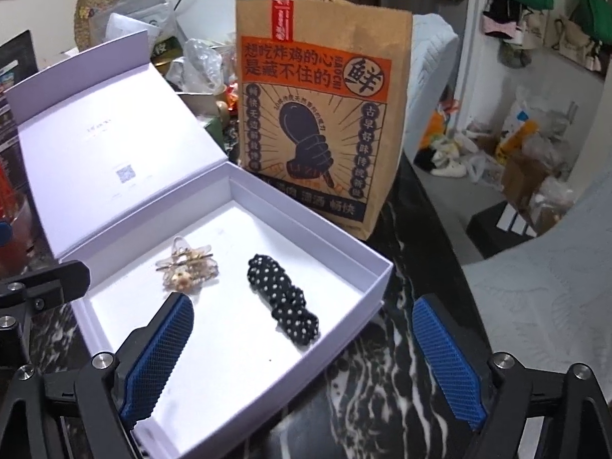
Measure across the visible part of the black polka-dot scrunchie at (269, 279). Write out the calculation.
Real size ≈ 2.9 cm
Opposite edges: (270, 307), (298, 288)
Apparent size = √((298 − 270)² + (307 − 288)²) = 34 px
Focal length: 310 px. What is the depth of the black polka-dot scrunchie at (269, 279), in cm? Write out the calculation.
Distance from the camera = focal length × real size ÷ apparent size = 310 × 2.9 ÷ 34 = 26.4 cm
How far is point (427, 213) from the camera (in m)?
0.36
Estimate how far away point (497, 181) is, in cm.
158.2
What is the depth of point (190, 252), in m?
0.27
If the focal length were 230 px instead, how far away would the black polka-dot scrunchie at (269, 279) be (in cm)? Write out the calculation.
Distance from the camera = focal length × real size ÷ apparent size = 230 × 2.9 ÷ 34 = 19.6 cm
